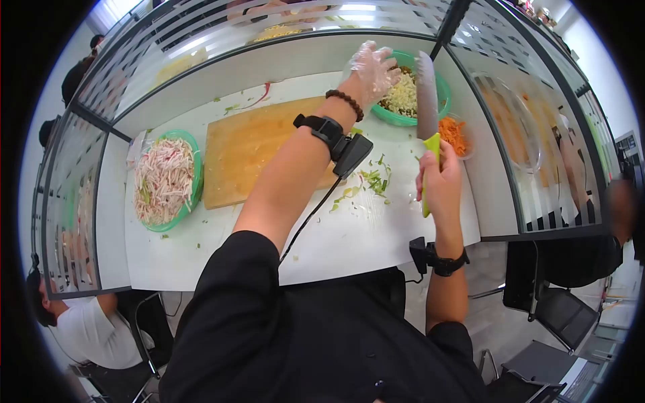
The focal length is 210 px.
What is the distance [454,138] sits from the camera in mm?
370

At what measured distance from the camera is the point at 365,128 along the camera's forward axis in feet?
1.402

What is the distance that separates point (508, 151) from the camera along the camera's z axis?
28.2 cm

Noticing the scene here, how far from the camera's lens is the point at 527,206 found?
258 millimetres

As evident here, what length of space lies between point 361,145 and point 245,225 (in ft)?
0.628

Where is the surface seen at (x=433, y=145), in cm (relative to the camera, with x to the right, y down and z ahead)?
(15.4, -10.4, 28.1)

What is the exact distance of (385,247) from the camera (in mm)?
408

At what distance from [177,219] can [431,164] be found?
1.559 ft

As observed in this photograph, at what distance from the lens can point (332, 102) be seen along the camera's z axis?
10.72 inches

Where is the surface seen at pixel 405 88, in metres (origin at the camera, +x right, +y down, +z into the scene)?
(0.165, -0.288, 0.392)

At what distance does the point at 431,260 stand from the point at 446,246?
4.5 cm

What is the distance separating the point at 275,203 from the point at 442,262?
26.9 centimetres

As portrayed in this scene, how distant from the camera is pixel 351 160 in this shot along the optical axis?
0.946ft

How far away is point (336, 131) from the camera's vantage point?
0.271 m

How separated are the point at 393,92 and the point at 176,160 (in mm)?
480

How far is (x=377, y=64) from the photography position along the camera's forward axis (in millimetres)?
298

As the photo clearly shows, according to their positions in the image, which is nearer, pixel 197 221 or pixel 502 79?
pixel 502 79

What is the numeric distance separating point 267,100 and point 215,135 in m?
0.155

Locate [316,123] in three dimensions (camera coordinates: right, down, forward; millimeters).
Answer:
(-24, -123, 264)
